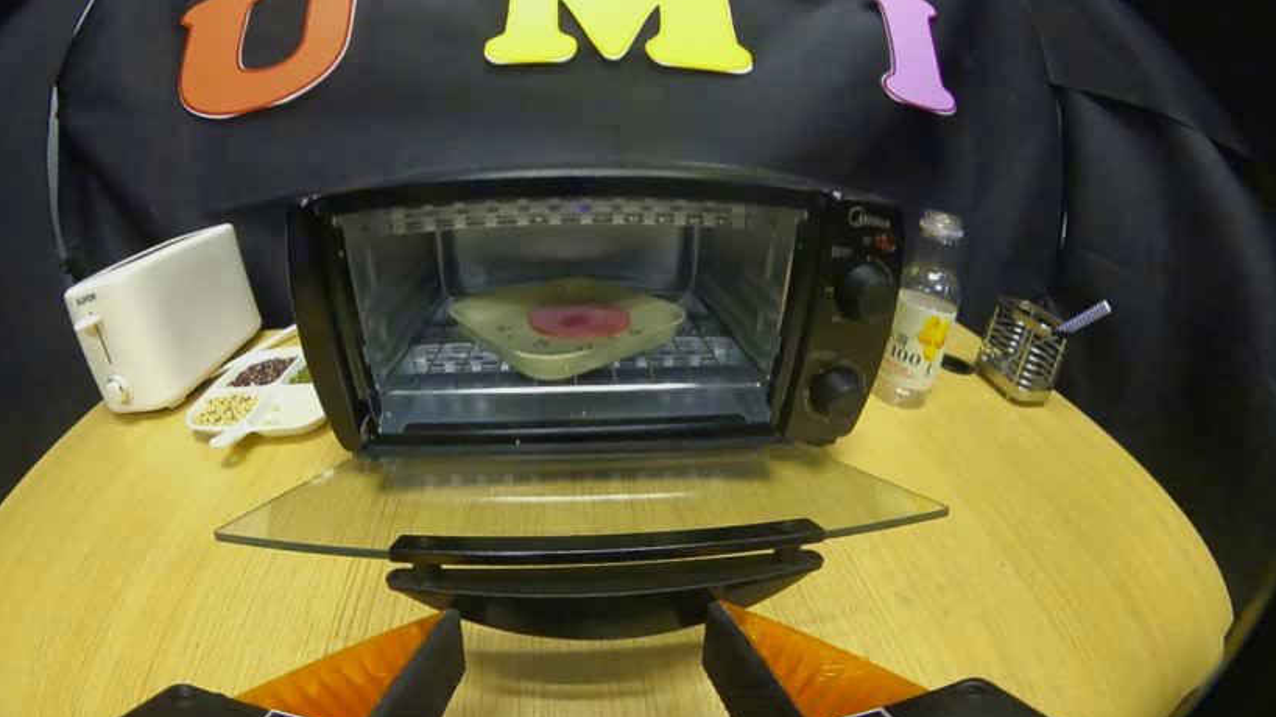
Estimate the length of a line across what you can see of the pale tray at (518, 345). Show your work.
Actual size ≈ 14.1 cm
Edge pixels: (479, 340), (685, 314)
Size in the image = √((685 − 479)² + (340 − 314)²) = 208 px
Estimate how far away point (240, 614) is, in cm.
19.4
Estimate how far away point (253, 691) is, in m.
0.078
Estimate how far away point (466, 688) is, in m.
0.175
